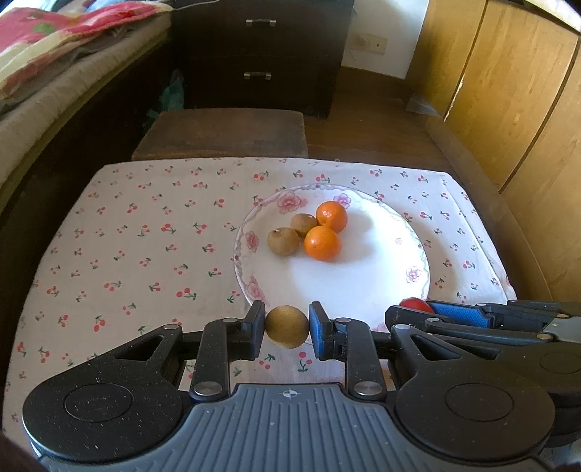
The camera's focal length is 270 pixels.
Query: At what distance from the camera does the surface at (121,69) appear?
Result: 42.5cm
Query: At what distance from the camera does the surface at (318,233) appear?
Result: 25.3cm
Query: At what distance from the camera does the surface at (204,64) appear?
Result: 72.9cm
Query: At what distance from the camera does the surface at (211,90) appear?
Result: 81.3cm
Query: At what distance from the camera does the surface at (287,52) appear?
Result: 72.6cm
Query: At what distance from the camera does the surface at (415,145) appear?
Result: 94.4cm
